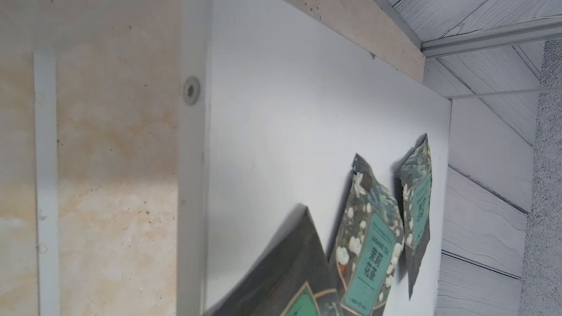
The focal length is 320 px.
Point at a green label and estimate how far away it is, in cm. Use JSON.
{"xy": [374, 261], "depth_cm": 17.1}
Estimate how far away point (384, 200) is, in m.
0.180
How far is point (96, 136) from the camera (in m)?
0.224
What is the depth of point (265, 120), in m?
0.110
